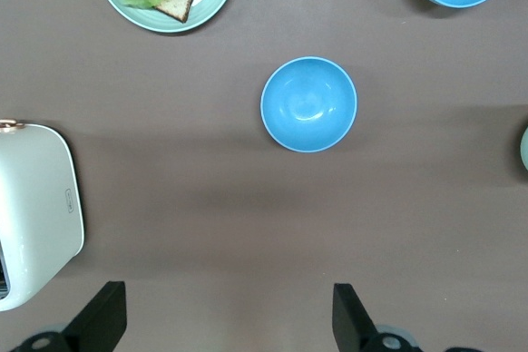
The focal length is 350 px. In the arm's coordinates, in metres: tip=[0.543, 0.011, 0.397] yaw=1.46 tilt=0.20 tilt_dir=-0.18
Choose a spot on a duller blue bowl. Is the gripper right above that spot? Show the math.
Duller blue bowl: pixel (309, 95)
Spot straight below the gripper: (249, 125)
Gap right in the picture: about 0.091 m
Gap up in the picture: about 0.045 m
Picture right, in the arm's axes = (cos(yaw), sin(yaw)) = (cos(1.46), sin(1.46)) = (0.111, 0.994)
Picture up, in the arm's axes = (-sin(yaw), cos(yaw)) = (-0.994, 0.111)
Move = gap right * picture right + gap up * picture up = 0.091 * (0.111, 0.994) + 0.045 * (-0.994, 0.111) = (-0.035, 0.095) m
New position = tip + move = (0.543, 0.011) + (-0.035, 0.095) = (0.508, 0.106) m
Length of the move = sqrt((-0.035)^2 + 0.095^2) = 0.101 m
Lined up (within 0.02 m)? 0.101 >= 0.02, so no
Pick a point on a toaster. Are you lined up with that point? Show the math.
Toaster: pixel (21, 218)
Spot straight below the gripper: (249, 125)
Gap right in the picture: about -0.279 m
Gap up in the picture: about -0.081 m
Picture right, in the arm's axes = (cos(yaw), sin(yaw)) = (cos(1.46), sin(1.46)) = (0.111, 0.994)
Picture up, in the arm's axes = (-sin(yaw), cos(yaw)) = (-0.994, 0.111)
Move = gap right * picture right + gap up * picture up = -0.279 * (0.111, 0.994) + (-0.081) * (-0.994, 0.111) = (0.050, -0.286) m
New position = tip + move = (0.543, 0.011) + (0.050, -0.286) = (0.593, -0.275) m
Length of the move = sqrt(0.050^2 + (-0.286)^2) = 0.290 m
Lined up (within 0.02 m)? 0.290 >= 0.02, so no
